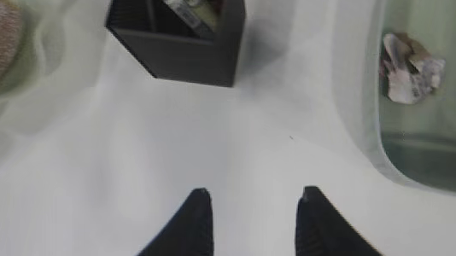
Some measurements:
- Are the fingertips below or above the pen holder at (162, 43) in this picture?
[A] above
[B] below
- B
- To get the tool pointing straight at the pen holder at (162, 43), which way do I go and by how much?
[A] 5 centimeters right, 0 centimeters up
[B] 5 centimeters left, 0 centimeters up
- B
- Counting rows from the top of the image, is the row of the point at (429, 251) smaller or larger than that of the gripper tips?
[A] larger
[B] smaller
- A
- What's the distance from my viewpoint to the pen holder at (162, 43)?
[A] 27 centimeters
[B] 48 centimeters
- A
